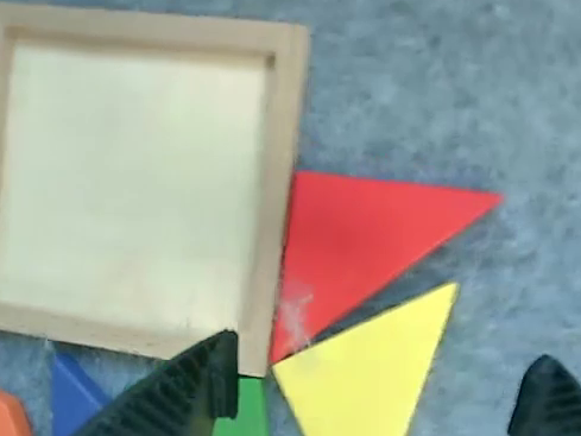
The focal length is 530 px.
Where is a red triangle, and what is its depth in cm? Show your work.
Location: (364, 240)
Endpoints: (309, 171), (389, 282)
Apparent size = sqrt((389 - 309)^2 + (282 - 171)^2) = 137 px
True size ≈ 4.6 cm
Distance = focal length * true size / apparent size = 530 * 4.6 / 137 = 17.8 cm
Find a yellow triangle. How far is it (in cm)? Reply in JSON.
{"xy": [364, 402], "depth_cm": 18.0}
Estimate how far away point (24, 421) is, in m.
0.205
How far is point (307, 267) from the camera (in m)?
0.182
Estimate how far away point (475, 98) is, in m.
0.181
